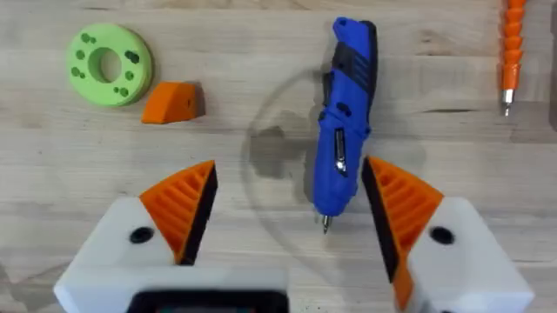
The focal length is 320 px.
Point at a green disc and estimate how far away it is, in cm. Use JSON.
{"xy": [101, 38], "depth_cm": 34.0}
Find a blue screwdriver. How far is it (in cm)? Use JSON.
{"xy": [349, 82], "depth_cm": 31.6}
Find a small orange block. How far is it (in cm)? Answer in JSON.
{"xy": [171, 107], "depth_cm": 29.5}
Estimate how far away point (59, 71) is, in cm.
36.8
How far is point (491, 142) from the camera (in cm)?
35.4
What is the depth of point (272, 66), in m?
0.35
